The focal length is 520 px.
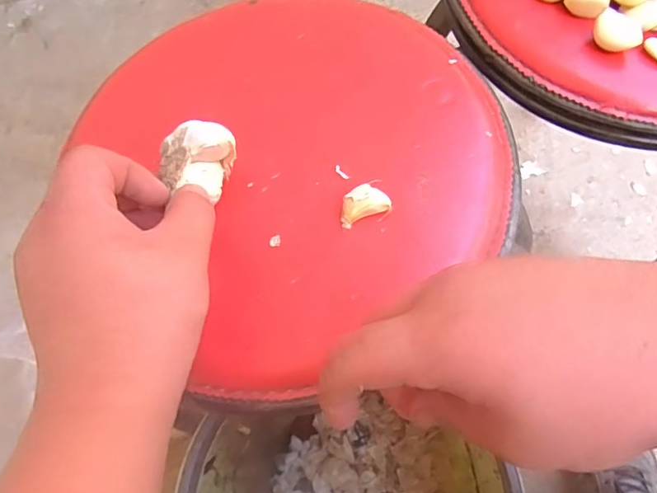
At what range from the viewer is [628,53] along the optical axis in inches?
12.95

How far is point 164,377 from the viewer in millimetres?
222

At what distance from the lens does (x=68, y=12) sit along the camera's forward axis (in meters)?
0.964

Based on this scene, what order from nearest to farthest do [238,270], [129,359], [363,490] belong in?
[129,359] < [238,270] < [363,490]

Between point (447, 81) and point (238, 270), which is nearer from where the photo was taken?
point (238, 270)

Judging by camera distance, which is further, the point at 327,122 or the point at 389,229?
the point at 327,122

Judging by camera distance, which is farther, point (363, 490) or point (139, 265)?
point (363, 490)

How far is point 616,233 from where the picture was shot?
0.733m

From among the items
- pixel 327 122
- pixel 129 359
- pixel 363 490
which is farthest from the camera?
pixel 363 490

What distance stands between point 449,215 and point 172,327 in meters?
0.164

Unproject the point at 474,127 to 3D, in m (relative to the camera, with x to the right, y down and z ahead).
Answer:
(0.092, -0.075, 0.322)

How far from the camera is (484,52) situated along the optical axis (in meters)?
0.354

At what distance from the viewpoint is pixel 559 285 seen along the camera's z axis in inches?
6.97

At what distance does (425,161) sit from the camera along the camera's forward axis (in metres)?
0.312

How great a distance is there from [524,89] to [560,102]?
25 mm

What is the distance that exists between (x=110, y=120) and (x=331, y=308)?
0.624 feet

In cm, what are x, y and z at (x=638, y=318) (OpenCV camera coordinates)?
(9.8, 2.3, 15.8)

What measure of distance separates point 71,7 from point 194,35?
766mm

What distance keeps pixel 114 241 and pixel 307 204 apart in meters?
0.117

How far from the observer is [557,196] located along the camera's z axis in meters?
0.763

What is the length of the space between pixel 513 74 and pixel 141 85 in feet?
0.815

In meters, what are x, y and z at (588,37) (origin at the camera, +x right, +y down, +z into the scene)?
(0.170, -0.137, 0.329)

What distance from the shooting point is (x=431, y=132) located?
0.319 m
